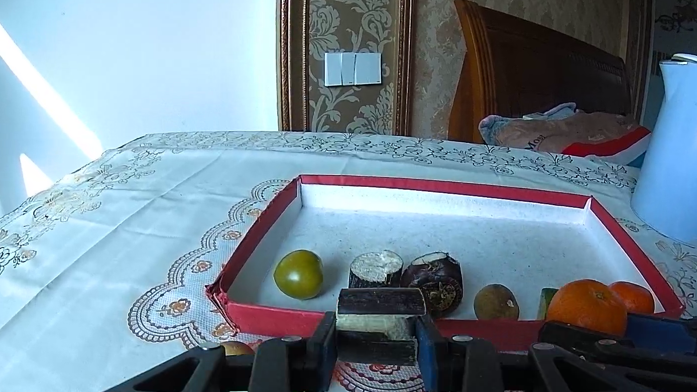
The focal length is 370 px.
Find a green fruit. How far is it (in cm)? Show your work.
Position in the image: (298, 274)
Opposite edges: (273, 274), (322, 274)
Apparent size = 322 - 273 = 49 px
True size ≈ 3.4 cm
Depth = focal length · true size / apparent size = 370 · 3.4 / 49 = 25.7 cm
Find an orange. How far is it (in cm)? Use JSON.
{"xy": [586, 303], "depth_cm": 15.2}
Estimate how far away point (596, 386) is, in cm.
7.1
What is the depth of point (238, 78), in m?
0.813
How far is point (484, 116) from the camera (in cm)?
116.4
